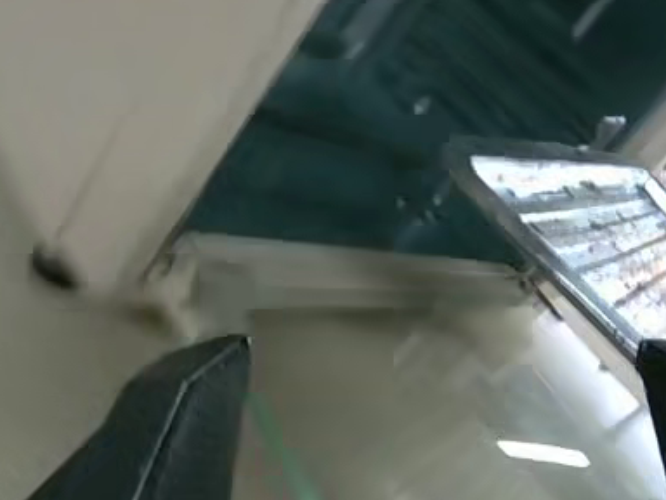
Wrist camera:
At what distance from the camera does the spot at pixel (552, 96) appear in cm? Answer in JSON. Answer: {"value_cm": 36.7}
Quick one: the spot at pixel (231, 139) or the spot at pixel (626, 474), which is farther out from the camera? Answer in JSON. Answer: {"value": "spot at pixel (626, 474)"}
Can you tell how much farther the camera is from the spot at pixel (561, 110) than from the spot at pixel (163, 368) in cm? Answer in JSON. Answer: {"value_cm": 28.9}
Report the depth value at the spot at pixel (238, 283). (Unit: cm) Answer in JSON. Answer: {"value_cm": 23.1}
Let me know the depth of the spot at pixel (205, 356). (Unit: cm) Answer in JSON. Answer: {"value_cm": 9.0}
